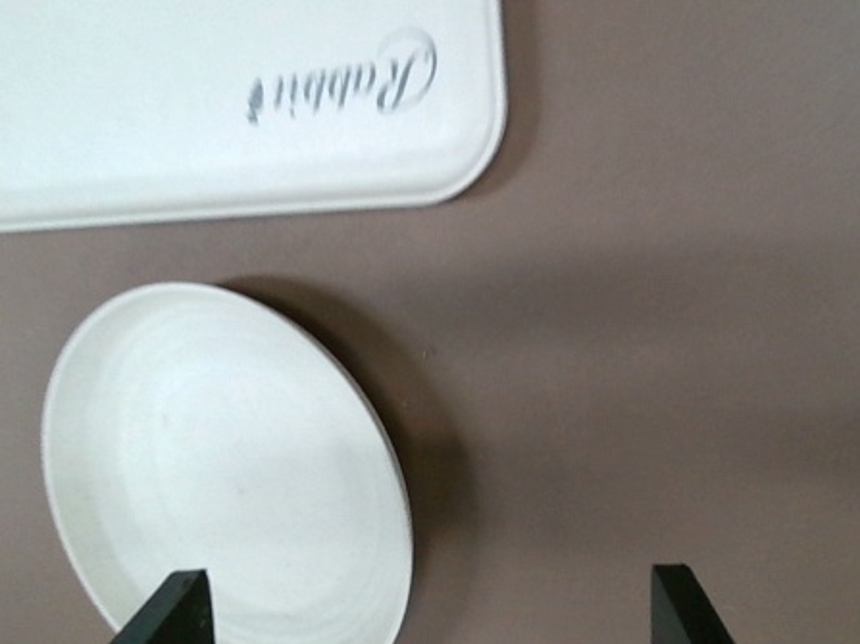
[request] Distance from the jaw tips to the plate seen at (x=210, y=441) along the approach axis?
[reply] 17.9 cm
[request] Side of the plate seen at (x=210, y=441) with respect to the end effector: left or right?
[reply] left
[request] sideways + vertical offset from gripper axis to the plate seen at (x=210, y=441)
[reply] left 11.3 cm and down 2.1 cm
